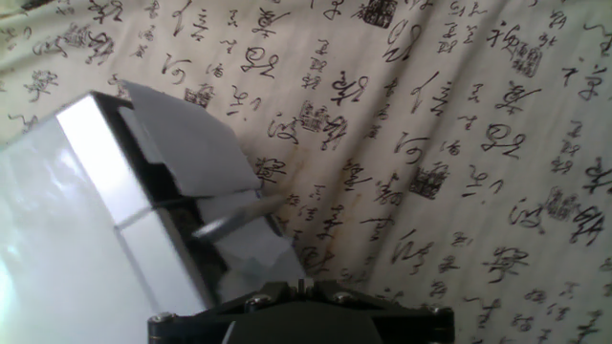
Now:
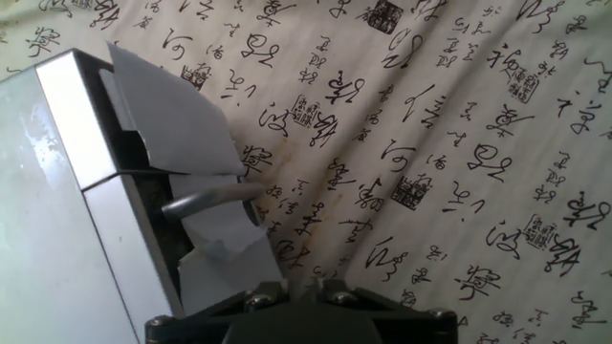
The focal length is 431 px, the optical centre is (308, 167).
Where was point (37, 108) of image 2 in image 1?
[63, 154]
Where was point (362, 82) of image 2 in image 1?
[366, 79]
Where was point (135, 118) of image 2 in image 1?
[161, 151]
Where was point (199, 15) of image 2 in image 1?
[194, 37]
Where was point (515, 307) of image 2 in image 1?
[546, 283]
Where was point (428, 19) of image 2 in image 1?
[424, 7]
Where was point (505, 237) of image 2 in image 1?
[527, 214]
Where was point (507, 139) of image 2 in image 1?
[517, 116]
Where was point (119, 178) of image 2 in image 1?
[154, 212]
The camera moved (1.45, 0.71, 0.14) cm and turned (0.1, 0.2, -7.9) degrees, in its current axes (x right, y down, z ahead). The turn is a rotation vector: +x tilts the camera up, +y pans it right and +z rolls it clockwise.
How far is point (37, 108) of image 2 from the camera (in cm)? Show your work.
In image 1: (63, 154)
Lens distortion: small
With the camera's turn undone = (63, 154) rotated by (-0.1, -0.2, 7.9) degrees = (65, 121)
Shift in x = 65 - 37 = 28 px
Pixels from centre = 65 - 308 = -243 px
Depth = (focal length · move right - pixels from centre · move ahead) / shift = (431 · 1.45 - (-243) · 0.14) / 28 = (624.95 - (-34.02)) / 28 = 658.97 / 28 = 23.5 cm
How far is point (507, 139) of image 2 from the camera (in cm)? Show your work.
In image 1: (517, 116)
Lens distortion: small
With the camera's turn undone = (517, 116) rotated by (-0.1, -0.2, 7.9) degrees = (520, 146)
Shift in x = 520 - 507 = 13 px
Pixels from centre = 520 - 308 = 212 px
Depth = (focal length · move right - pixels from centre · move ahead) / shift = (431 · 1.45 - 212 · 0.14) / 13 = (624.95 - 29.68) / 13 = 595.27 / 13 = 45.8 cm
